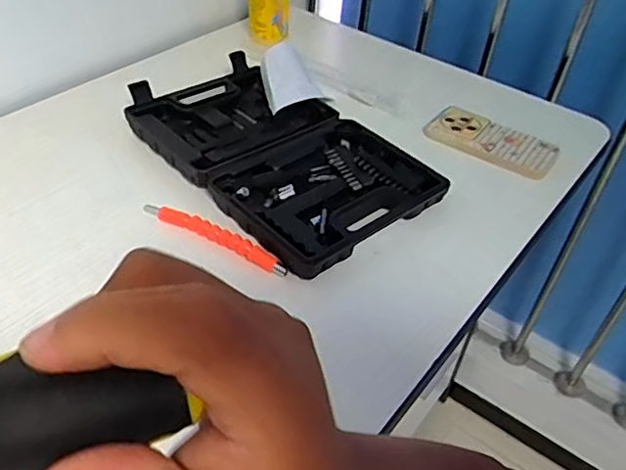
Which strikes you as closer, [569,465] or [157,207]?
[157,207]

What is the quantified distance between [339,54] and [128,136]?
54.7 cm

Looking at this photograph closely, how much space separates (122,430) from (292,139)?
569 millimetres

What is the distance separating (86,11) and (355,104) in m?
0.926

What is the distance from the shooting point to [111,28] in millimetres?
1437

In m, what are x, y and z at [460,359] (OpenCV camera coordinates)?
(0.342, 0.290, 1.370)

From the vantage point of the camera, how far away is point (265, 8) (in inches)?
35.98

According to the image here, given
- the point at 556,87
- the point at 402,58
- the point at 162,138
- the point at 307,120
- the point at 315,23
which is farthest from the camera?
the point at 556,87

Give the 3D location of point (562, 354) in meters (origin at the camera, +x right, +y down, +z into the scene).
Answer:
(0.557, 0.267, 1.314)

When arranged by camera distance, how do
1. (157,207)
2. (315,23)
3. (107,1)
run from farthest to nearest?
1. (107,1)
2. (315,23)
3. (157,207)

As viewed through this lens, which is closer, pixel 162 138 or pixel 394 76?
pixel 162 138

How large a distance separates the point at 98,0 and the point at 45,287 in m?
1.090

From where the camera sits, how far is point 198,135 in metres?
0.709

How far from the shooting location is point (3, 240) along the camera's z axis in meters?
0.578

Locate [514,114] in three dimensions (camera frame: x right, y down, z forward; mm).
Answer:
(313, -187, 913)

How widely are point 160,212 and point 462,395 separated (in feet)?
3.338

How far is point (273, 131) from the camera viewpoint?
74.8cm

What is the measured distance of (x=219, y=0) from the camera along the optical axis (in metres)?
1.314

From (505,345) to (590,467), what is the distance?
305 millimetres

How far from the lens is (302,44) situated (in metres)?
1.164

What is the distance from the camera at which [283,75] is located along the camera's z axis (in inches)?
29.91

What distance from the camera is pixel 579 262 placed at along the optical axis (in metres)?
1.137

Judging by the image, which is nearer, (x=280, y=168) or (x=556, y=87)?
(x=280, y=168)
